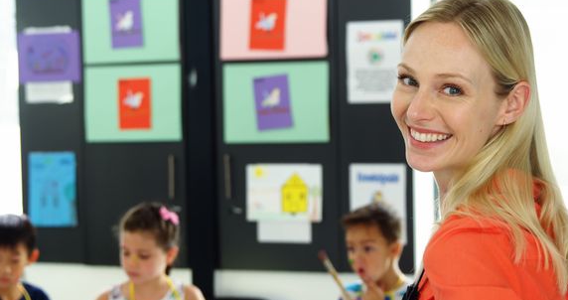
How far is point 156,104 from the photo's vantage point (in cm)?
319

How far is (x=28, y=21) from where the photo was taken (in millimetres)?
3360

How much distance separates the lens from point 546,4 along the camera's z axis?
8.60ft

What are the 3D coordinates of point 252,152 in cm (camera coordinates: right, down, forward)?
(-14, 1, 312)

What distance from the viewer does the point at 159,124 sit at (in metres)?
3.19

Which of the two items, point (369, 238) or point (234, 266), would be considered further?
point (234, 266)

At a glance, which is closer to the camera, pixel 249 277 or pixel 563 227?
pixel 563 227

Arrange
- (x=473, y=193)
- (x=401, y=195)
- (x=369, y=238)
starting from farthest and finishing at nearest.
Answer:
1. (x=401, y=195)
2. (x=369, y=238)
3. (x=473, y=193)

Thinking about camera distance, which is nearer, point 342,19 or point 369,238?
point 369,238

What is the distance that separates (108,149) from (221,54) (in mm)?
731

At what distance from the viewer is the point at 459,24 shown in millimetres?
890

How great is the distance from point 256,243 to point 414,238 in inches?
28.4

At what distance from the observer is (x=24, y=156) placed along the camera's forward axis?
339 cm

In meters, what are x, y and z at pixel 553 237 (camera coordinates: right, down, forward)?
(0.36, 0.12, 0.90)

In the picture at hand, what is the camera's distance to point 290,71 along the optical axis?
305cm

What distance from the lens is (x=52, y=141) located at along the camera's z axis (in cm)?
335

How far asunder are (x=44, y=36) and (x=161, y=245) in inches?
58.1

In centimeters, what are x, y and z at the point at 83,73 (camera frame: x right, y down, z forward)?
(-96, -37, 329)

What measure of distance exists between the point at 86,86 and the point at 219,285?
3.75 feet

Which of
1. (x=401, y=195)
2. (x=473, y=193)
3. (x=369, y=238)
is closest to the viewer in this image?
(x=473, y=193)

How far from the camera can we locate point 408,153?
994 mm

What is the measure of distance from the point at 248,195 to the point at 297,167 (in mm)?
267

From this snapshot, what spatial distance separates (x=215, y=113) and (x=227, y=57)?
264 millimetres
